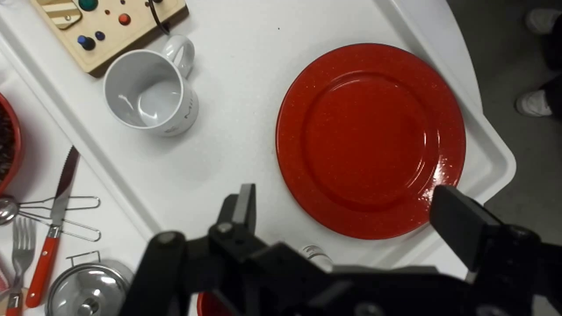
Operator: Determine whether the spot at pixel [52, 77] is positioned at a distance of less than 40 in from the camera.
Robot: Yes.
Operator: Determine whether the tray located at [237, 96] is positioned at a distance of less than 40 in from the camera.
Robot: Yes.
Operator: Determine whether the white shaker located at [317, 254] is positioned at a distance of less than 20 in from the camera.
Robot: Yes.
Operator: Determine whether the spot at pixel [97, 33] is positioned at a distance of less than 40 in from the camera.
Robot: Yes.
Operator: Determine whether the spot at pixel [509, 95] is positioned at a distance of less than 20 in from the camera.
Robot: No.
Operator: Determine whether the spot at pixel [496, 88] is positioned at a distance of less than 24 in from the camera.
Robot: No.
